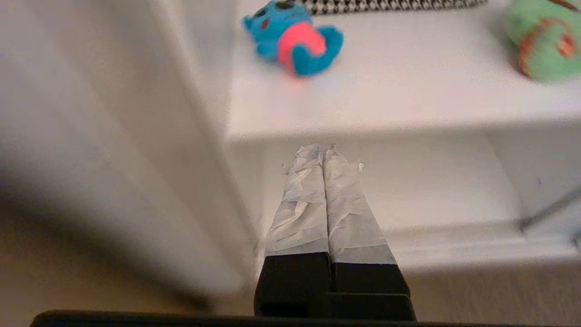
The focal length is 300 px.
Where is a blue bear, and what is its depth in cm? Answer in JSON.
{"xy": [303, 46], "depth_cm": 48.0}
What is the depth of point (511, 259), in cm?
76.0
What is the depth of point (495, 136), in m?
0.951
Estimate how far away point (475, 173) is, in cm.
89.1
